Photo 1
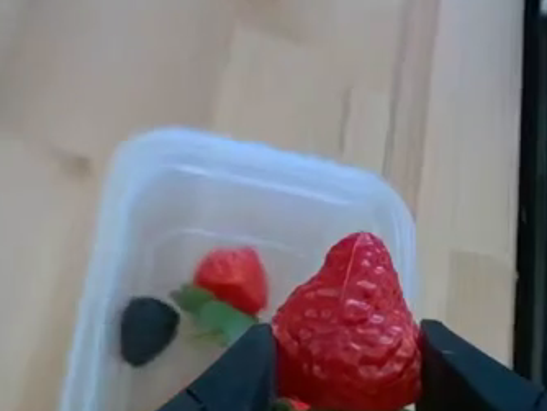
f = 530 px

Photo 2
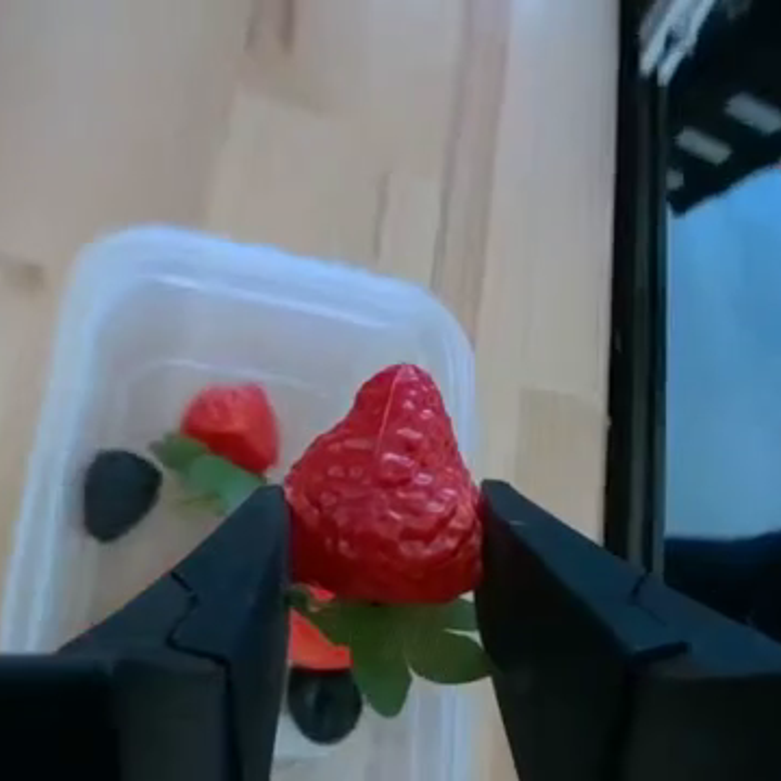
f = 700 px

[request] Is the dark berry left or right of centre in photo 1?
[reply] Left
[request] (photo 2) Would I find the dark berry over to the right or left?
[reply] Left
